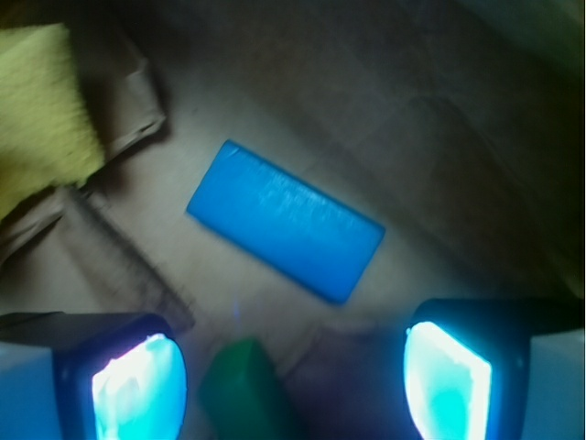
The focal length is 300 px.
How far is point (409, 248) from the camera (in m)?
0.11
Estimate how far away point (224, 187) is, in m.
0.10
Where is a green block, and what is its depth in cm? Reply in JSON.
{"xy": [243, 392], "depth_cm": 7.8}
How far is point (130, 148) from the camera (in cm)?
11.3
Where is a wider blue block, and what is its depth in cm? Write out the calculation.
Pixel: (285, 221)
Edges: (204, 176), (364, 269)
Apparent size = √((364 − 204)² + (269 − 176)²) = 185 px
Real size ≈ 6.0 cm
Distance from the camera = focal length × real size / apparent size = 300 × 6.0 / 185 = 9.7 cm
